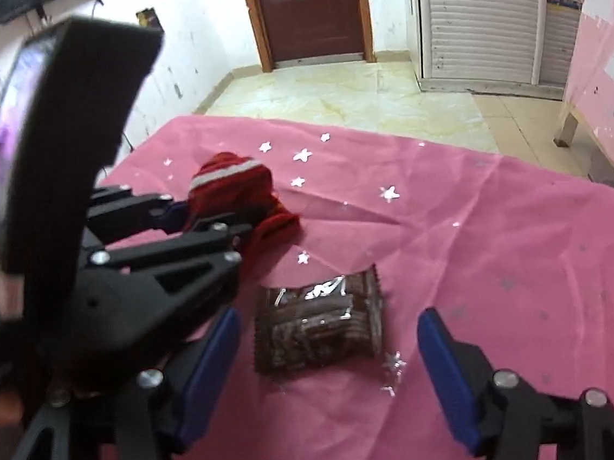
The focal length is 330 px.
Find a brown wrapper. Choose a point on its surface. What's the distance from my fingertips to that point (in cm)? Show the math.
Where the fingertips would meet: at (330, 325), depth ≈ 12.9 cm
Brown wrapper: at (318, 322), depth ≈ 14.1 cm
Ahead = object depth - fingertip depth = 14.1 - 12.9 = 1.2 cm
Right of the fingertips ≈ -0.5 cm
Down from the fingertips ≈ 0.2 cm
Straight-line distance = √(ahead² + right² + down²) = √(1.2² + (-0.5)² + 0.2²) = 1.3 cm
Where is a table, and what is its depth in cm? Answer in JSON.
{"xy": [565, 271], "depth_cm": 15.2}
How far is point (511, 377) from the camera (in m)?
0.073
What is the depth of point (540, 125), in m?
1.508
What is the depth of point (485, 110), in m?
1.659
